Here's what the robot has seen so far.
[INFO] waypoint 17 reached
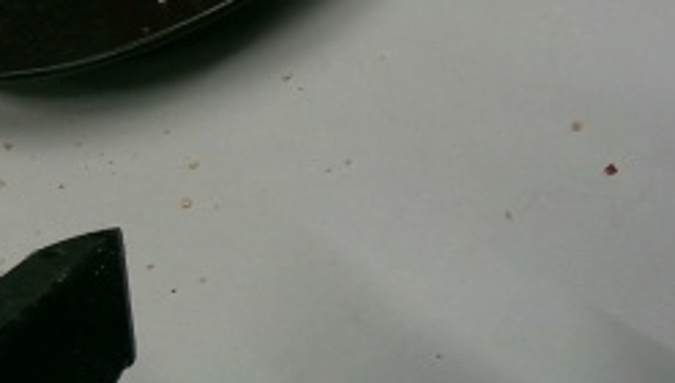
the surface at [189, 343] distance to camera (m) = 0.13
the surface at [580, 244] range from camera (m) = 0.12
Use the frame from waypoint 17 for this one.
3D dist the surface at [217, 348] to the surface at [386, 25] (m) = 0.11
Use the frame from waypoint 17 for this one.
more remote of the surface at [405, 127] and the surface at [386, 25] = surface at [386, 25]
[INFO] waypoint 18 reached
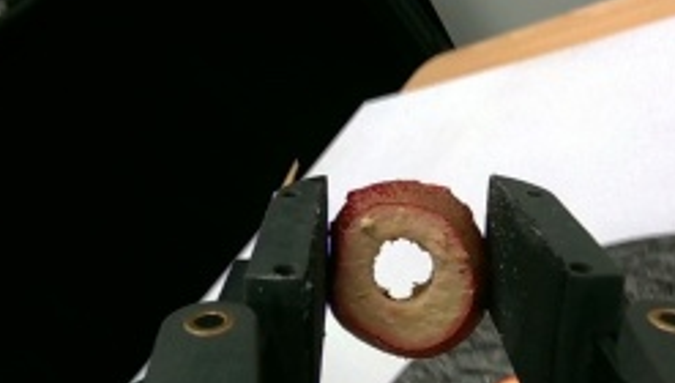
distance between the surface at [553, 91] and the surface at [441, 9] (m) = 1.45
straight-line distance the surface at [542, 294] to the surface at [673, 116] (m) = 0.25
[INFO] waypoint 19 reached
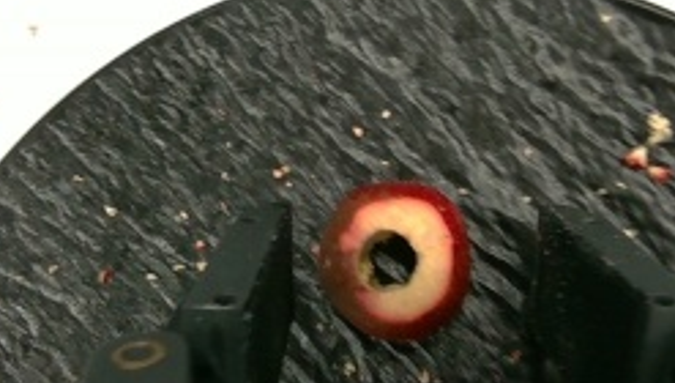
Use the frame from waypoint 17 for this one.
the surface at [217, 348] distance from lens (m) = 0.13
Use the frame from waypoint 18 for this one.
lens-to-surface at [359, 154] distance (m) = 0.55
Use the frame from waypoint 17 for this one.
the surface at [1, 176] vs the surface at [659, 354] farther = surface at [1, 176]
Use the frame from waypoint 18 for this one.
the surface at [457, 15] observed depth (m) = 1.73
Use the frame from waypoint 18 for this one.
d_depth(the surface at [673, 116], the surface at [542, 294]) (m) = 0.21
